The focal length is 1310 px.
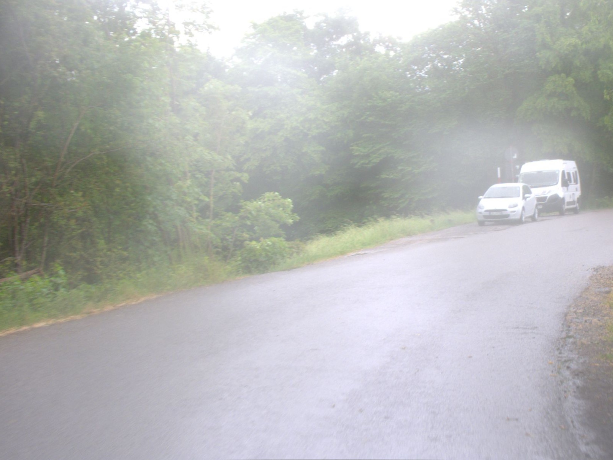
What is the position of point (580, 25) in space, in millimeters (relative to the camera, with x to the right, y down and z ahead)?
(16155, -11973, 77205)

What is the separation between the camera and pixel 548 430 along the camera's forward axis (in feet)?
29.2

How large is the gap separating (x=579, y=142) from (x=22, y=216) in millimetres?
50589

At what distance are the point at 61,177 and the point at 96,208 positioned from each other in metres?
0.95

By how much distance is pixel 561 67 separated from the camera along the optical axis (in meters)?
71.9

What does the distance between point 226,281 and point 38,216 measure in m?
4.91

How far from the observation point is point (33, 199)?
2525cm

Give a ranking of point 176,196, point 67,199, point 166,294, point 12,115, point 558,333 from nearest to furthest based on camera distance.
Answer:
point 558,333 → point 166,294 → point 12,115 → point 67,199 → point 176,196

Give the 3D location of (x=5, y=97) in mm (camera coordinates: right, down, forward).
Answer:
(-6031, -2629, 26406)

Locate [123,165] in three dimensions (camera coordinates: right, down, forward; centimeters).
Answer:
(-403, -141, 2898)

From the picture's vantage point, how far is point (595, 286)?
20978mm

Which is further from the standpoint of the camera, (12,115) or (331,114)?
(331,114)

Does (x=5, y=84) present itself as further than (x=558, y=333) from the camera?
Yes

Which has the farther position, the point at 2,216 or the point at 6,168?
the point at 6,168

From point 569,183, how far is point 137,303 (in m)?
40.2

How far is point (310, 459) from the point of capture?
7.75 meters

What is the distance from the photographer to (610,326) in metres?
15.8

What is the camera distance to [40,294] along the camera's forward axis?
62.7 feet

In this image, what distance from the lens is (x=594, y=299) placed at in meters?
19.0

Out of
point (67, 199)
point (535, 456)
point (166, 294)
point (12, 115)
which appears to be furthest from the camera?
point (67, 199)

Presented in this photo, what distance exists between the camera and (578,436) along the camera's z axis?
886 cm

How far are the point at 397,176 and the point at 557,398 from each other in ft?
227

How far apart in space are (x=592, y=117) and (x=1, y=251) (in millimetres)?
53090
